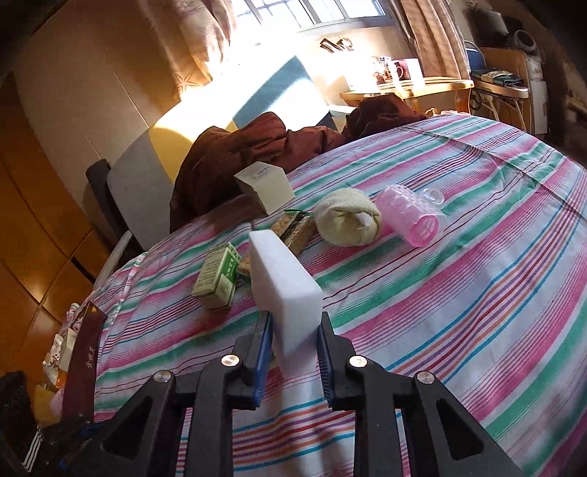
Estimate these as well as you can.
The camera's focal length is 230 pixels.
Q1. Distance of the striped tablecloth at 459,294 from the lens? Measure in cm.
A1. That's 12.1 cm.

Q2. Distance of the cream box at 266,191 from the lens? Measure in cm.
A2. That's 28.4 cm.

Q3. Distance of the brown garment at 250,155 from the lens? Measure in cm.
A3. That's 33.7 cm.

